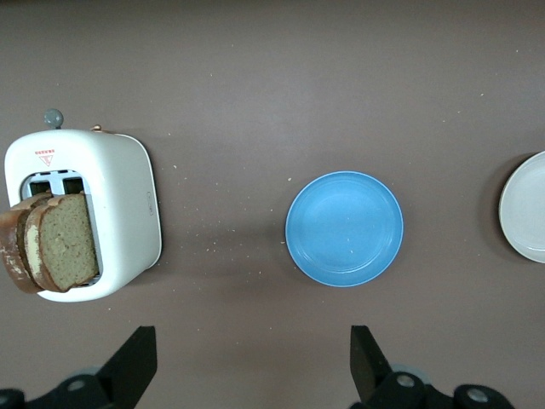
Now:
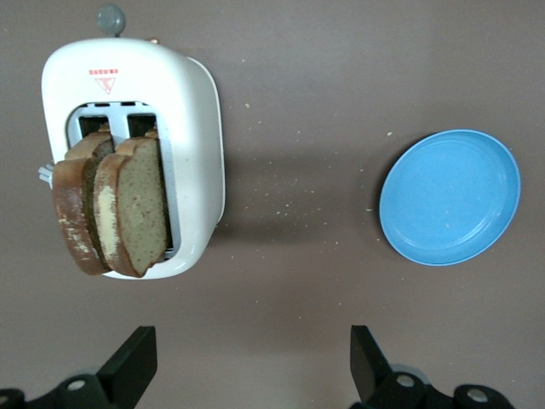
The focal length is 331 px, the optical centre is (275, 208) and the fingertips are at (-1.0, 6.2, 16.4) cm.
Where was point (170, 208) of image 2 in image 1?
[95, 243]
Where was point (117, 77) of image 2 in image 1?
[54, 155]
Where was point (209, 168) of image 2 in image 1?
[131, 213]
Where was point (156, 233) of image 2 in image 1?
[82, 262]
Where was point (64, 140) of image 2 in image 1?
[19, 199]
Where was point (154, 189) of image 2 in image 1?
[81, 230]
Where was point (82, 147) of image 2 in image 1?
[24, 202]
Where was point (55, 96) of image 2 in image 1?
[13, 170]
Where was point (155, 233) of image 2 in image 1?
[81, 262]
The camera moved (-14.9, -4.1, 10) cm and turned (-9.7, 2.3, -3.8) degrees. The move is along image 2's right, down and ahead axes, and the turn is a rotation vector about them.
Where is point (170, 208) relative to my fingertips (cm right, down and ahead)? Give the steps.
In image 1: (95, 243)
Lens distortion: small
Without the rotation = (95, 243) rotated by (9.7, -2.3, 3.8) degrees = (77, 174)
Shift in x = 77 - 170 = -93 px
Pixels from centre = 77 - 275 = -198 px
Depth = (focal length · move right - pixels from centre · move ahead) / shift = (331 · (-14.9) - (-198) · 10) / (-93) = (-4931.9 - (-1980)) / (-93) = -2951.9 / (-93) = 31.7 cm
Right of the camera = (x - centre x) · depth / focal length = (170 - 275) · 31.7 / 331 = -10.1 cm
Down from the camera = (y - centre y) · depth / focal length = (208 - 208) · 31.7 / 331 = 0.0 cm
Offset = (right, down, depth) - fingertips = (-10.1, 0.0, 31.7) - (-1.0, 6.2, 16.4) = (-9.1, -6.2, 15.3) cm
Would the fingertips close on that exact spot? no
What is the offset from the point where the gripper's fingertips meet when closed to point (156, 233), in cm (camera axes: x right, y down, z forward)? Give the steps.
In image 1: (82, 262)
Lens distortion: small
Without the rotation = (82, 262) rotated by (9.7, -2.3, 3.8) degrees = (64, 193)
Shift in x = 64 - 156 = -92 px
Pixels from centre = 64 - 275 = -211 px
Depth = (focal length · move right - pixels from centre · move ahead) / shift = (331 · (-14.9) - (-211) · 10) / (-92) = (-4931.9 - (-2110)) / (-92) = -2821.9 / (-92) = 30.7 cm
Right of the camera = (x - centre x) · depth / focal length = (156 - 275) · 30.7 / 331 = -11.0 cm
Down from the camera = (y - centre y) · depth / focal length = (233 - 208) · 30.7 / 331 = 2.3 cm
Offset = (right, down, depth) - fingertips = (-11.0, 2.3, 30.7) - (-1.0, 6.2, 16.4) = (-10.0, -3.9, 14.3) cm
Would the fingertips close on that exact spot? no
